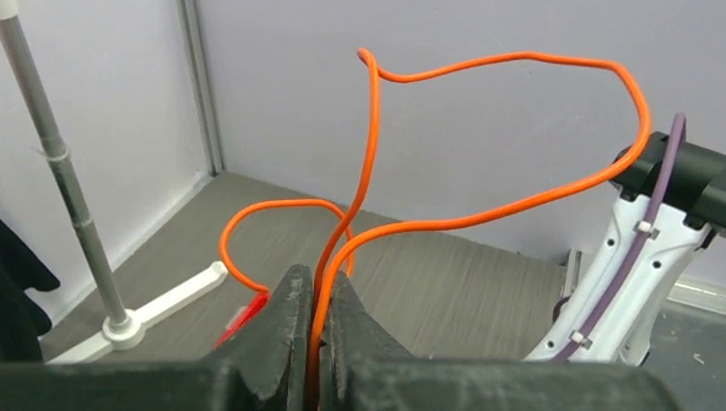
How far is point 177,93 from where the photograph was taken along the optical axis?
0.975 m

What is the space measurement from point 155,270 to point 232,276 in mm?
139

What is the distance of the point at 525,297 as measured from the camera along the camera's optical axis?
0.870 meters

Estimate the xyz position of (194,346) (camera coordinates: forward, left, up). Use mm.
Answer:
(770, 253, -211)

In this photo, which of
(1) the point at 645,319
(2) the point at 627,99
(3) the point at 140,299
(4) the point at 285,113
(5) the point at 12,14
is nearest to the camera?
(5) the point at 12,14

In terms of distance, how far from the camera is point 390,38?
33.05 inches

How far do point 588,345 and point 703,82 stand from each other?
1.598 ft

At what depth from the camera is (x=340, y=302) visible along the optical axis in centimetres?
11.2

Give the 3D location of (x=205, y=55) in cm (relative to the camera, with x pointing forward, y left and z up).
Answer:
(98.9, 30.1, 28.4)

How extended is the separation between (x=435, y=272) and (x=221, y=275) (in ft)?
1.182

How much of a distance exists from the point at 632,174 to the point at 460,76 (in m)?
0.457

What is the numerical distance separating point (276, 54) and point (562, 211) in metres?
0.559

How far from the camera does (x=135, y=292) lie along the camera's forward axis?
84.9 cm

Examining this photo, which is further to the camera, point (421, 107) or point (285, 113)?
point (285, 113)

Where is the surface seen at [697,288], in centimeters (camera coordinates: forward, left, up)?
(87.4, -52.6, -13.2)

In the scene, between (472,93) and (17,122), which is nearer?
(17,122)

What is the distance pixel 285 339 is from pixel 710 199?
1.295ft

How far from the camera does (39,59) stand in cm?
69.1

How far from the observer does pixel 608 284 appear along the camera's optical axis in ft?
1.356

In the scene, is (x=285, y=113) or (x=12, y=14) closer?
(x=12, y=14)

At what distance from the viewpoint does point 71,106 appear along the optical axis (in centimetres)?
75.6

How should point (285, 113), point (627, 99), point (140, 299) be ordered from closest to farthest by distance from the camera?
point (627, 99) < point (140, 299) < point (285, 113)

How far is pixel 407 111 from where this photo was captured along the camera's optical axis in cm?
90.2
